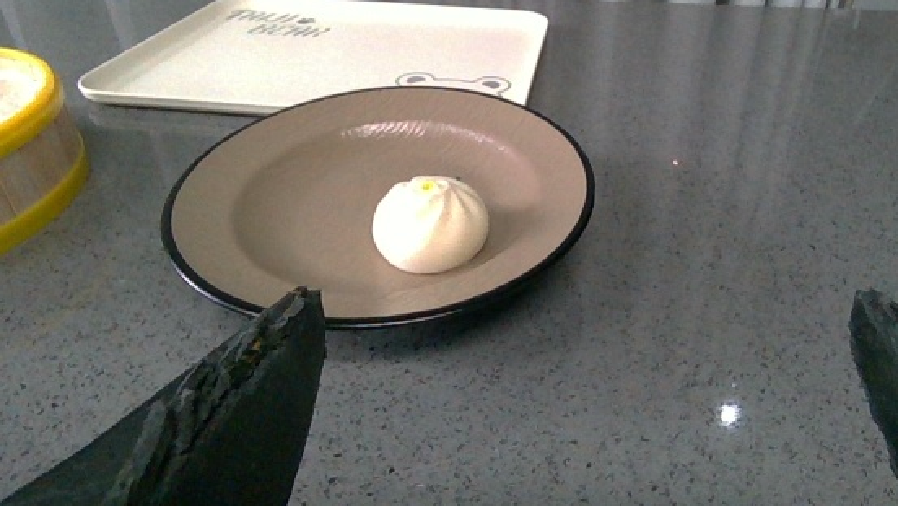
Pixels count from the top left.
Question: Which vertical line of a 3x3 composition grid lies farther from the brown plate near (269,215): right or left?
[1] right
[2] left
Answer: 1

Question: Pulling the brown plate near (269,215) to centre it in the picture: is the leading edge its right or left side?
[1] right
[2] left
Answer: 1

